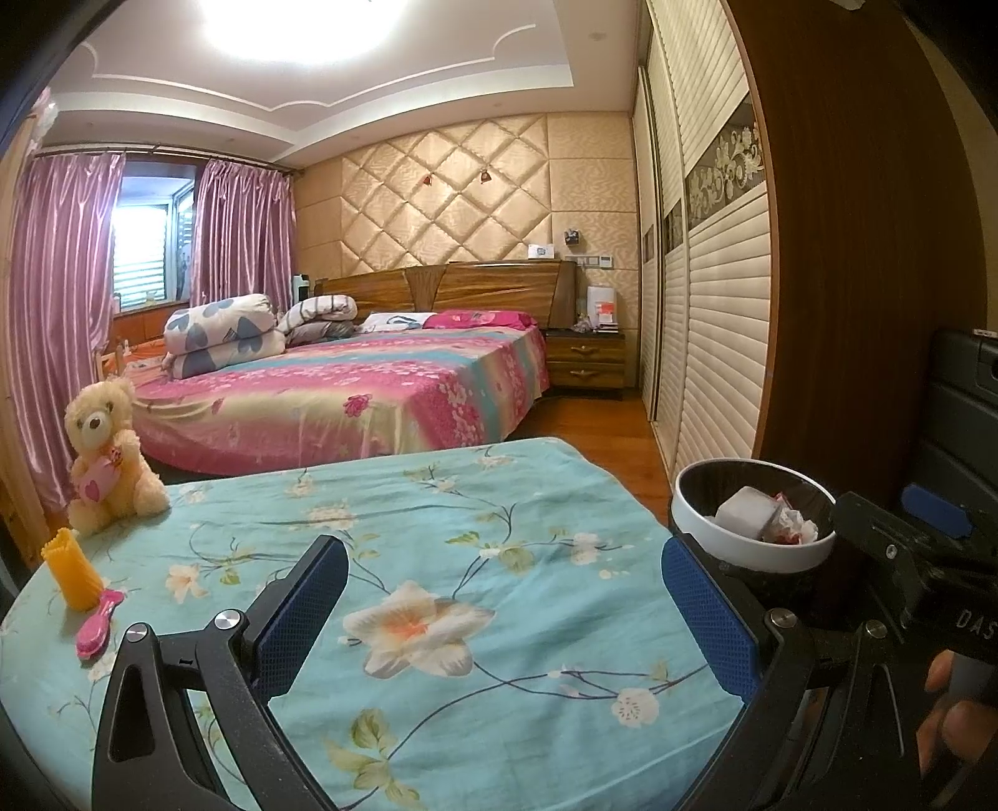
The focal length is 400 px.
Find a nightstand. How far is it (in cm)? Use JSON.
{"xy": [580, 359], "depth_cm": 227.9}
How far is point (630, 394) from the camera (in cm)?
234.7
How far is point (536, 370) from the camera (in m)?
1.992
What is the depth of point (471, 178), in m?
2.491
